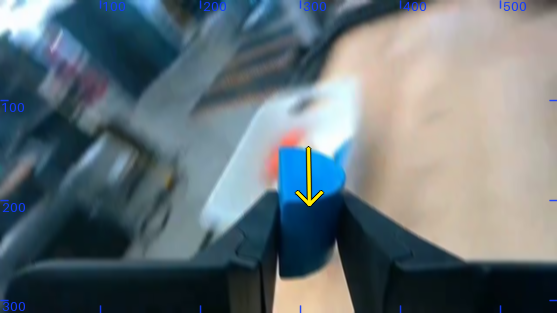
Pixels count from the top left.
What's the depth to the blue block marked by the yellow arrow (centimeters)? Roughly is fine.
9 cm
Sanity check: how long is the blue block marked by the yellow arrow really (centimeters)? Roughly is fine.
5 cm
